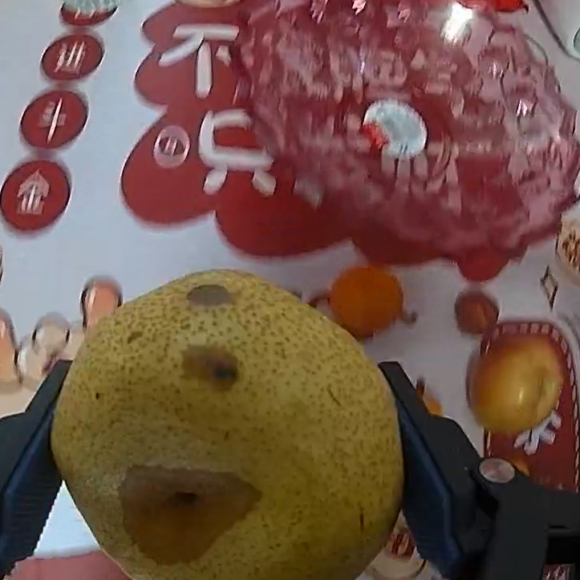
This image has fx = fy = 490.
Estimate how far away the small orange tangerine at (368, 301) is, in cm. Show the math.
Real size ≈ 4.3 cm
Edge pixels: (350, 268), (383, 330)
Size in pixels = √((383 − 350)² + (330 − 268)²) = 70 px
Distance from the camera = focal length × real size / size in pixels = 490 × 4.3 / 70 = 30.1 cm
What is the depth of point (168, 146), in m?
0.356
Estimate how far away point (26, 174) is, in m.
0.343
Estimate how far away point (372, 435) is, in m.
0.076
